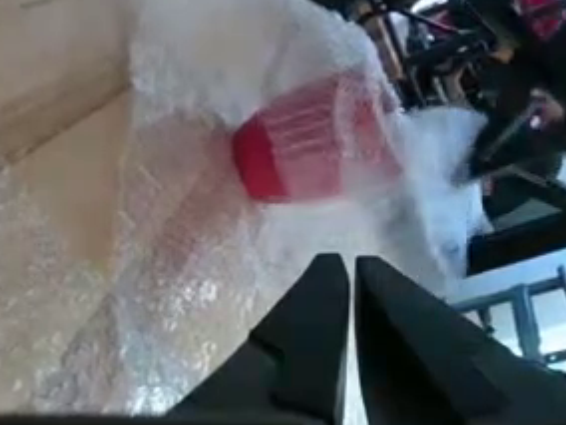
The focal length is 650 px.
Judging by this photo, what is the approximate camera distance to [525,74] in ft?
1.200

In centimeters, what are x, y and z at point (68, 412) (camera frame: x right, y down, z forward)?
(-7.7, 7.2, 23.8)

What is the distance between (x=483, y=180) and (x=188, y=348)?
217 millimetres

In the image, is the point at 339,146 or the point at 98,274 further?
the point at 339,146

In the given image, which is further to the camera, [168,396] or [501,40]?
[501,40]

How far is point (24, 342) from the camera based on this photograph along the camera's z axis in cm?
22.8

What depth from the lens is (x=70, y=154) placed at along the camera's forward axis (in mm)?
279

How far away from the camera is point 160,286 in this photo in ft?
1.025

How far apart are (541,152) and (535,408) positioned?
13.82 inches

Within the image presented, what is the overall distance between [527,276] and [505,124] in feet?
10.232

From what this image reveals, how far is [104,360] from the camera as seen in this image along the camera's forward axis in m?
0.263

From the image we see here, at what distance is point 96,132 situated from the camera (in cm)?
30.0

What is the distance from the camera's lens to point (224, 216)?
1.296 ft

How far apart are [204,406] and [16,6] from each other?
25.7cm

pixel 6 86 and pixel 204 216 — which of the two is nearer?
pixel 6 86

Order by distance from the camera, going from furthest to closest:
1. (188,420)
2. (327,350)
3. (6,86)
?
1. (6,86)
2. (327,350)
3. (188,420)

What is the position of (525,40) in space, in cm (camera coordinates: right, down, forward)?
(13.9, -9.9, 36.3)

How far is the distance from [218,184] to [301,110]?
69 mm

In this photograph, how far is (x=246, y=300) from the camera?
386 mm

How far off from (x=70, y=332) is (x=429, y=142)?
0.244 meters

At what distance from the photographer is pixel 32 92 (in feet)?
0.878

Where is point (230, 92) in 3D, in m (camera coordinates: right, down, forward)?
(-0.037, -0.085, 0.457)

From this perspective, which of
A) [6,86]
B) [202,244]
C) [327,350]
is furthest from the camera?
[202,244]
